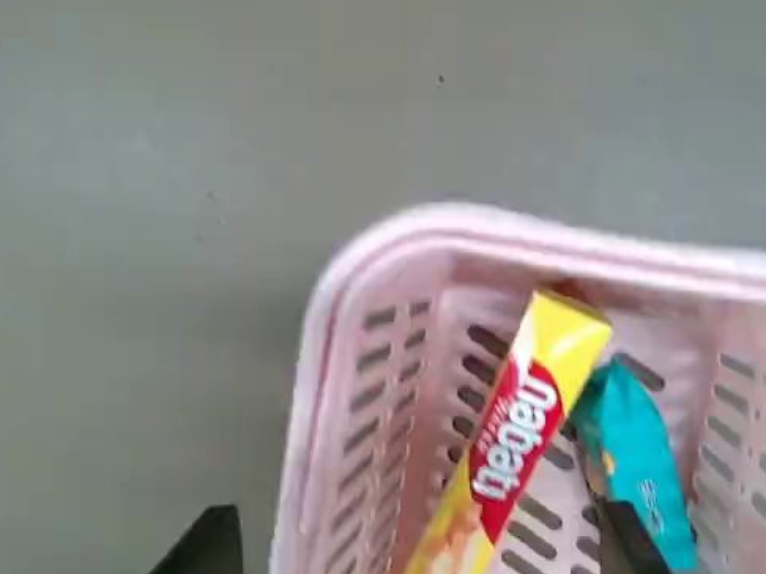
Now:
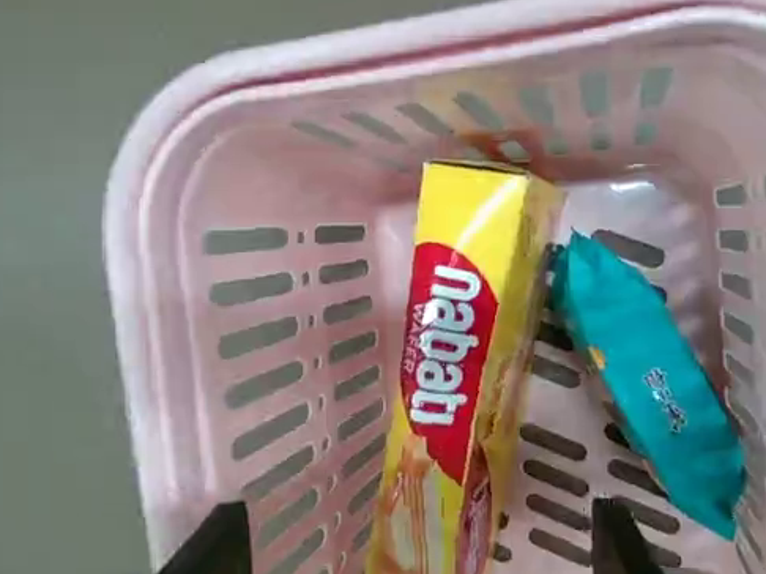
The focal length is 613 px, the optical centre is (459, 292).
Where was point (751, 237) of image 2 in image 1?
[751, 407]
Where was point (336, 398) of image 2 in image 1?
[388, 445]
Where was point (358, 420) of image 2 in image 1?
[393, 463]
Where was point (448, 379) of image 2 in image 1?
[512, 464]
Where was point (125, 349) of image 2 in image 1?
[299, 402]
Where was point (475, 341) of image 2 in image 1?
[539, 440]
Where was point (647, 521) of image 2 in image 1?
out of view
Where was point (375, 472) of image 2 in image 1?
[391, 510]
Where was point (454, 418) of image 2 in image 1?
[506, 495]
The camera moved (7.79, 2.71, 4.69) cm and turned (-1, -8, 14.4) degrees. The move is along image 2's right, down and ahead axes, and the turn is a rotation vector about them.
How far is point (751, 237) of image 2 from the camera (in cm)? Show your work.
Match in image 1: (751, 407)
Lens distortion: small
With the camera's turn undone = (751, 407) rotated by (1, 8, -14.4) degrees = (883, 312)
Parallax in x = 883 − 751 = 132 px
Pixels from centre = 883 − 459 = 424 px
Depth = (focal length × move right − pixels from centre × move ahead) ÷ parallax = (613 × 7.79 − 424 × 4.69) ÷ 132 = (4775.27 − 1988.56) ÷ 132 = 2786.71 ÷ 132 = 21.1 cm
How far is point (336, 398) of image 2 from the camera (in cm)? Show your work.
Match in image 1: (388, 445)
Lens distortion: small
With the camera's turn undone = (388, 445) rotated by (1, 8, -14.4) degrees = (512, 436)
Parallax in x = 512 − 336 = 176 px
Pixels from centre = 512 − 459 = 53 px
Depth = (focal length × move right − pixels from centre × move ahead) ÷ parallax = (613 × 7.79 − 53 × 4.69) ÷ 176 = (4775.27 − 248.57) ÷ 176 = 4526.7 ÷ 176 = 25.7 cm
